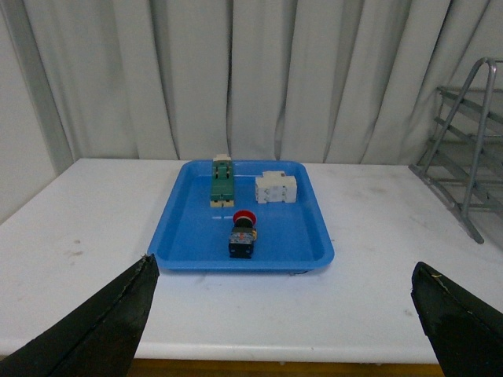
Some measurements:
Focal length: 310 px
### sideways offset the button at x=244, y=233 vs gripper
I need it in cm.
left by 1.9 cm

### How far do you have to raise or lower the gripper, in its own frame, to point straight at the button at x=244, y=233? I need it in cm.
down by 22.0 cm

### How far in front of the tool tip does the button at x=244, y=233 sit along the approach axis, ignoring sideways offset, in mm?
301 mm

